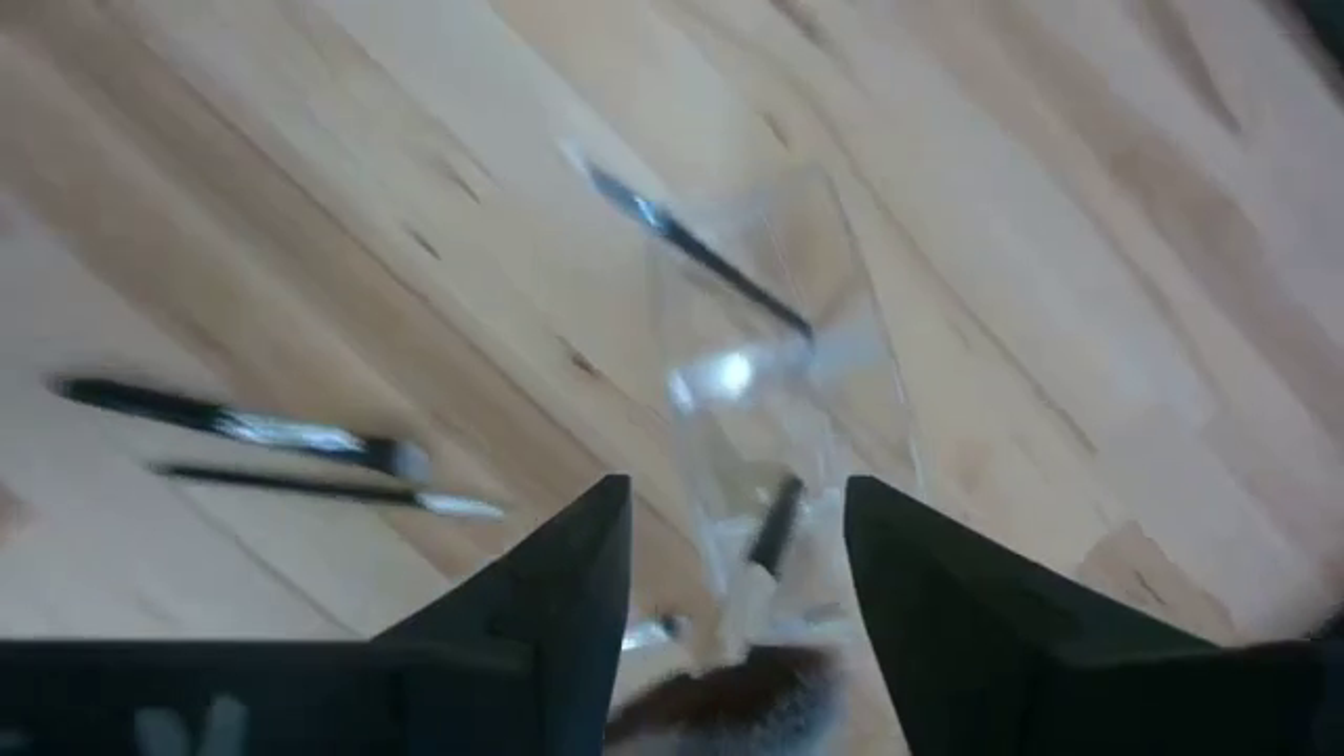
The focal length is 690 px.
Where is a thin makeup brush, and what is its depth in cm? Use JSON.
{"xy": [633, 202], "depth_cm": 26.6}
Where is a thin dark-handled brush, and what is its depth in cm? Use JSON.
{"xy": [389, 454], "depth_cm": 27.2}
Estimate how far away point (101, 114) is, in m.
0.248
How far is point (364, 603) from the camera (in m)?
0.279
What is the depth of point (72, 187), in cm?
25.1
